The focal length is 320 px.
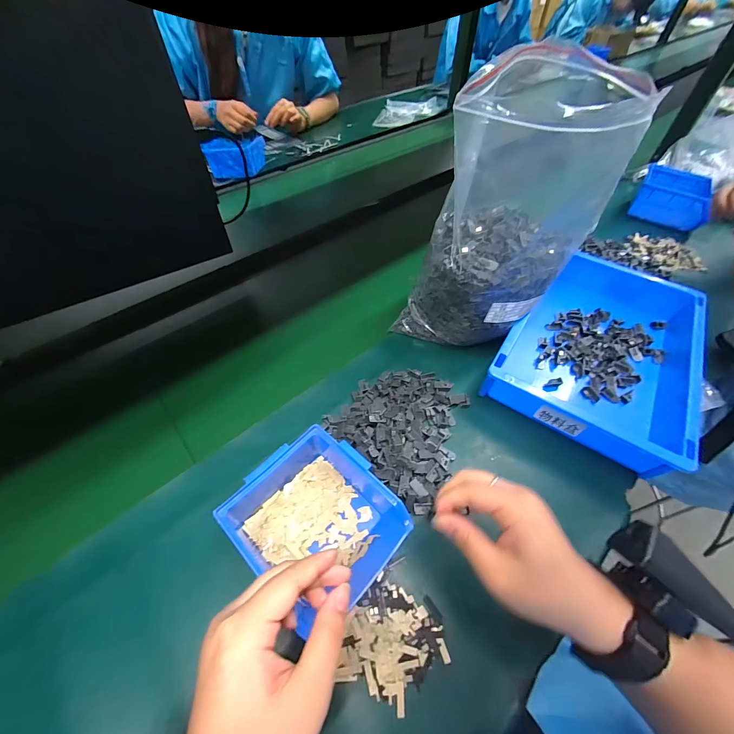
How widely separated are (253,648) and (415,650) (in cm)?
17.7

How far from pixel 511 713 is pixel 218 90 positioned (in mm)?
1461

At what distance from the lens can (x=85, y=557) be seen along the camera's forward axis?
1.062ft

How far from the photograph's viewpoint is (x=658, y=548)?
21.0 centimetres

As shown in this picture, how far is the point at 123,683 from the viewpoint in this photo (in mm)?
283

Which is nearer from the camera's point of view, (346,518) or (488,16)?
(346,518)

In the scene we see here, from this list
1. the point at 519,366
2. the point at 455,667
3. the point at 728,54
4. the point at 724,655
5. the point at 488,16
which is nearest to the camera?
the point at 724,655

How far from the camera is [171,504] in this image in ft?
1.153

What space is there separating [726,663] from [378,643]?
0.235m

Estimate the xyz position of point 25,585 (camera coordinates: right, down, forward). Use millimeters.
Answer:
(-339, 217, 321)

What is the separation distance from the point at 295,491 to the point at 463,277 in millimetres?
294

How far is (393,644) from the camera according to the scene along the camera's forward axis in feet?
0.899

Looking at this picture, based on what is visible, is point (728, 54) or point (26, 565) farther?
point (728, 54)

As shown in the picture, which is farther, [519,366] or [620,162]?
[519,366]

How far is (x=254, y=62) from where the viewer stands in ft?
3.339

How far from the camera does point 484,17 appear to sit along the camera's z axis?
150.2 centimetres

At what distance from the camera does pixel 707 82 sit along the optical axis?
739 mm

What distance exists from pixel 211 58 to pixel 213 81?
0.055 metres

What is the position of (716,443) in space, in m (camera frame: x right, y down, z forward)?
(0.589, 0.129, 0.546)

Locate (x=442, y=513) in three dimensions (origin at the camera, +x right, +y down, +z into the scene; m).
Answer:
(0.058, 0.112, 0.247)

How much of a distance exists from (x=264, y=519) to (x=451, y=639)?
0.659 feet

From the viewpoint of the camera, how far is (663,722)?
0.694 ft

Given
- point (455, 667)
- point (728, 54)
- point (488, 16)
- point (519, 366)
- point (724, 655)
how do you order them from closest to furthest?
point (724, 655), point (455, 667), point (519, 366), point (728, 54), point (488, 16)
